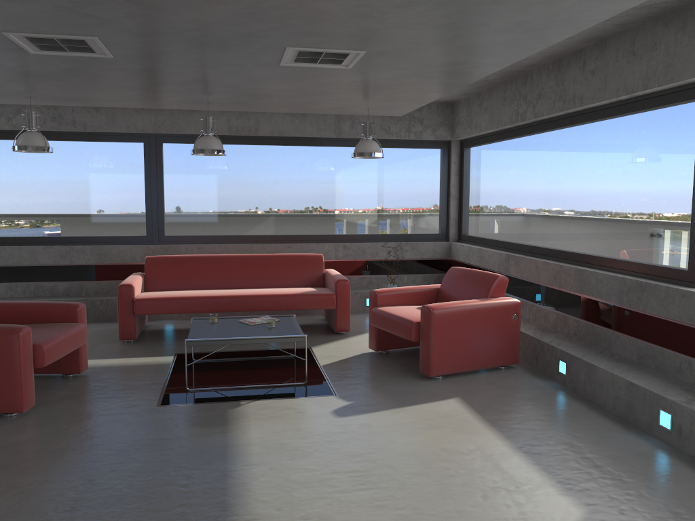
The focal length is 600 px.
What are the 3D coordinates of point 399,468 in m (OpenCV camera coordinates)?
(0.31, 1.25, 3.61)

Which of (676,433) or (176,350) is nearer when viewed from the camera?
(676,433)

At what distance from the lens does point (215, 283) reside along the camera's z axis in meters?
7.47

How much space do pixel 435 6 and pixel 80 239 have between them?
638 cm

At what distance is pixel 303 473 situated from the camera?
353 centimetres

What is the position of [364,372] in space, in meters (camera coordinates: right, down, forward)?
(0.16, 1.04, 5.58)

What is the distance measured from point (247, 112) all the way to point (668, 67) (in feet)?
17.4

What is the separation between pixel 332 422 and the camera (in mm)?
4331

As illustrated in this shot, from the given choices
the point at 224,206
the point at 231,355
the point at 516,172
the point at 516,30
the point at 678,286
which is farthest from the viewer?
the point at 224,206

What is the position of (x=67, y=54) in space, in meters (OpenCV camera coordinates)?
(-2.03, -1.49, 4.36)

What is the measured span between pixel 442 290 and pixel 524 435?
2.45 metres

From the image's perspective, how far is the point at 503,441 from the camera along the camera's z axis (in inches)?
158

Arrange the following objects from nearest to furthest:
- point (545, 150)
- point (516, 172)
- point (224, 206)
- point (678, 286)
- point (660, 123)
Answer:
point (678, 286)
point (660, 123)
point (545, 150)
point (516, 172)
point (224, 206)

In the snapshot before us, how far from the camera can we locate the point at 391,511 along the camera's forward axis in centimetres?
312

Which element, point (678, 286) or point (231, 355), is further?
point (231, 355)

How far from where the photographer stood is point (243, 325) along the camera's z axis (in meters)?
5.60

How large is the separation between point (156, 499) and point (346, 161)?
618 cm

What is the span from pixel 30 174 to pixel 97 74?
11.6 ft

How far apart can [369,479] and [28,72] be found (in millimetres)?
4255

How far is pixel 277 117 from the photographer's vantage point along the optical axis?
829 centimetres

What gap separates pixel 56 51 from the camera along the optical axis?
431 centimetres

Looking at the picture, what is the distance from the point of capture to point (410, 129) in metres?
8.66
